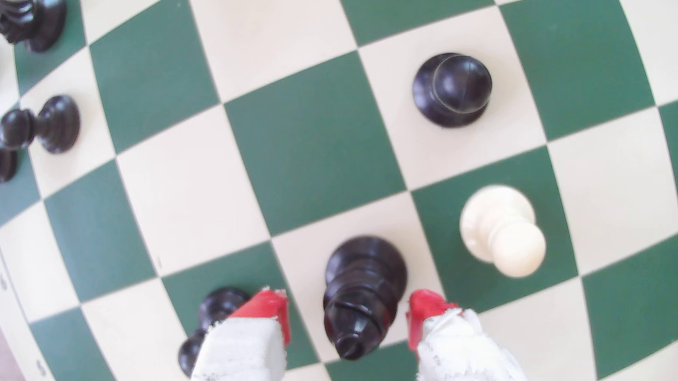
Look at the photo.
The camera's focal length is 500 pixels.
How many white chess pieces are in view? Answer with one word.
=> One
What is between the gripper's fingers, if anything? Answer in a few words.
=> A black chess piece
How much distance lies between the board at x=313, y=146 and the white pawn at x=501, y=229, point to point? Roughly is fine. Reply in plain English.
=> It's about 5 centimetres.
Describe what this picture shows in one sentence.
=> A gripper with red-tipped fingers reaches around a chess piece on a green and white chessboard with several other pieces on it.
